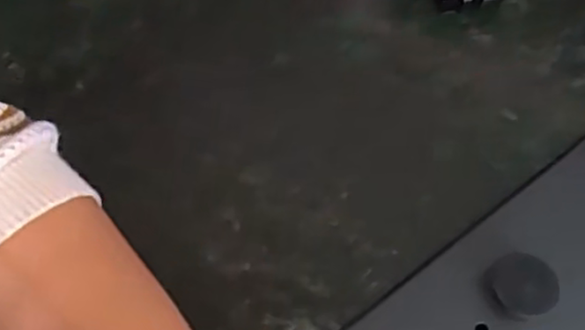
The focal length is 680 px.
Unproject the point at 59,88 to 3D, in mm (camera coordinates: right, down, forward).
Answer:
(-133, -44, 397)

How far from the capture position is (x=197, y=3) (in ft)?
1.399

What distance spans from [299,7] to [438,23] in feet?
0.277

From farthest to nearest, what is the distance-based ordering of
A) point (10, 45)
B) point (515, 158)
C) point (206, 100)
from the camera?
point (10, 45) → point (206, 100) → point (515, 158)

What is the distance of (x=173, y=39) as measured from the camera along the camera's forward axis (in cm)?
40.9

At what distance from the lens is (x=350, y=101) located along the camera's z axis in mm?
366

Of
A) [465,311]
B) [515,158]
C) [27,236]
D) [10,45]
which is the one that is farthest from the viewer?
[10,45]

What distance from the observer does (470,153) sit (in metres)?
0.344

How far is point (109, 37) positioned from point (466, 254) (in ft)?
0.806

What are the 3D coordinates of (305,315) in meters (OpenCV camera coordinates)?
(0.006, 0.066, 0.308)

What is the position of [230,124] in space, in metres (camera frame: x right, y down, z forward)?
(-0.033, -0.022, 0.370)

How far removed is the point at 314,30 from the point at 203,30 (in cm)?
6.8

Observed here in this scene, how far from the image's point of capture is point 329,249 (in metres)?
0.325

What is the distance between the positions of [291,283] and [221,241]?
0.042 metres

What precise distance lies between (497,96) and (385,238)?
0.102m

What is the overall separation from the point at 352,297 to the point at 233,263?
0.192 feet

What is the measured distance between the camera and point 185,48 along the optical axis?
404 millimetres

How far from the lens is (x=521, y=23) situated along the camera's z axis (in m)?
0.390

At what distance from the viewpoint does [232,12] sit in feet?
1.379

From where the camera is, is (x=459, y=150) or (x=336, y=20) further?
(x=336, y=20)

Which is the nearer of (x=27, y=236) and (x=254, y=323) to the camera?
(x=27, y=236)

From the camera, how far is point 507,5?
39.5 centimetres

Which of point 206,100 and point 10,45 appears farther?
point 10,45
